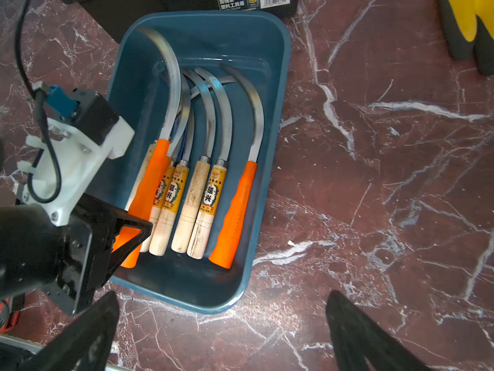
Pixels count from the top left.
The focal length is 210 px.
Along the gripper's axis, how far is the orange sickle handle at x=229, y=237 ahead of the jaws? (in cm) Format: JSON
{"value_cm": 16.7}
The gripper tips — how far from the dark teal-blue rectangular plastic tray at x=241, y=39? (in cm) Format: JSON
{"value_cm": 32.6}
Is the orange sickle handle at x=229, y=237 on the gripper's line, within 5 centimeters? Format: JSON
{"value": false}
